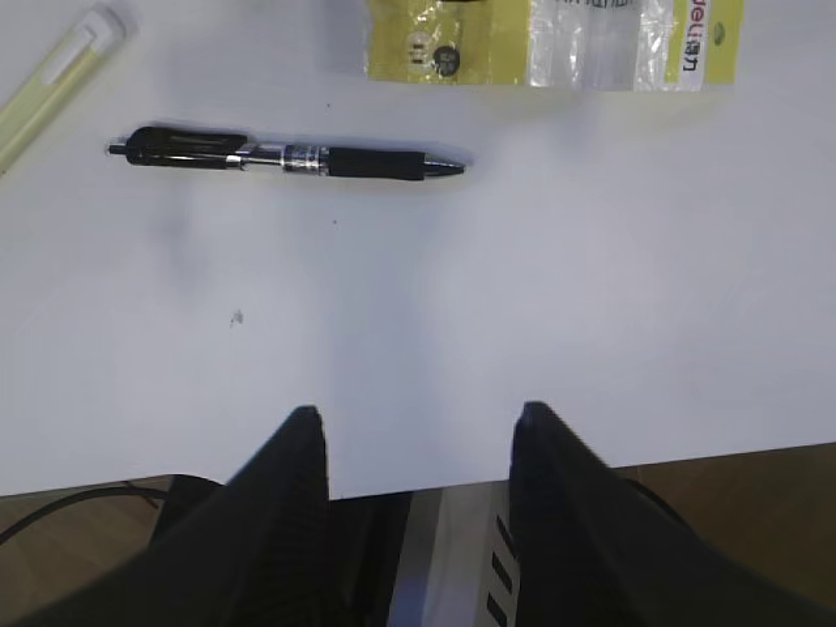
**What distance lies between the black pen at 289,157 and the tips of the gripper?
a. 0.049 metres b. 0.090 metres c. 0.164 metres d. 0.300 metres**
c.

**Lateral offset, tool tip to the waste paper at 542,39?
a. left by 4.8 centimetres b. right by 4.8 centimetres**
b.

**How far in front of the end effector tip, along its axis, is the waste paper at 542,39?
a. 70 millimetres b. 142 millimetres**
b.

